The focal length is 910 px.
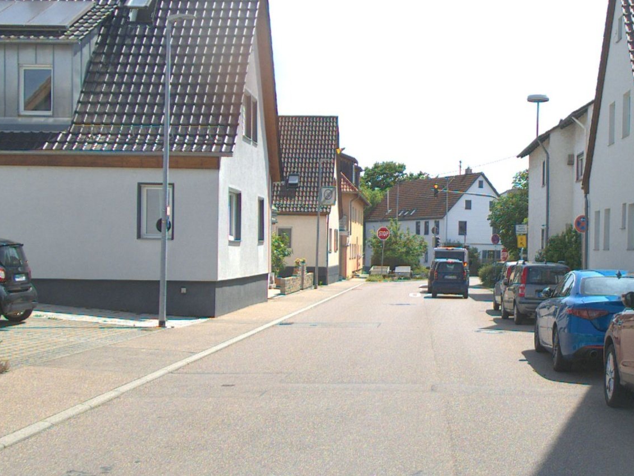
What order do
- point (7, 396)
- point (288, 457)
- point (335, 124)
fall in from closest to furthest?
point (288, 457)
point (7, 396)
point (335, 124)

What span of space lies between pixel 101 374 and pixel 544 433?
20.6 ft

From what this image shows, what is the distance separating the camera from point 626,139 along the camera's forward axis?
945 inches

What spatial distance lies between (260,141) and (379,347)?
45.3 feet

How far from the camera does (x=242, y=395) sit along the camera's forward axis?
420 inches

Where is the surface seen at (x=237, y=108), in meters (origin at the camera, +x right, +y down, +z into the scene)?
(-2.04, -3.21, 24.00)

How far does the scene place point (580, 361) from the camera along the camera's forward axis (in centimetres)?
1231

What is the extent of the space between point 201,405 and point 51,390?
1.88m

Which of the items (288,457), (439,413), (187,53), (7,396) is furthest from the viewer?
(187,53)

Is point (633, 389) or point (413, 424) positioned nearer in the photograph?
point (413, 424)

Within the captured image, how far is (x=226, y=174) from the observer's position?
2392 cm

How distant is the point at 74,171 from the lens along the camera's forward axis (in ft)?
76.9

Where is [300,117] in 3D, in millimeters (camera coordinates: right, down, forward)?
(-985, -6968, 55640)

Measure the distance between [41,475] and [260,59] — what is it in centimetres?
2286

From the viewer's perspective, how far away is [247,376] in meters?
12.4

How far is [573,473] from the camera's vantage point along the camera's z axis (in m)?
6.53

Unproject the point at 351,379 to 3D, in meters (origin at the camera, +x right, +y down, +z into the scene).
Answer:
(0.46, 1.77, 11.96)

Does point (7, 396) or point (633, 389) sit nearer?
point (633, 389)

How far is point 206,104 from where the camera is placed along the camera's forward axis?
24120 mm

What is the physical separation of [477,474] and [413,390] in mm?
4134

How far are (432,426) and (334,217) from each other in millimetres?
47607

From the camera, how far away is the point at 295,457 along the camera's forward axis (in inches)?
283

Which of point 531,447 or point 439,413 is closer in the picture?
point 531,447
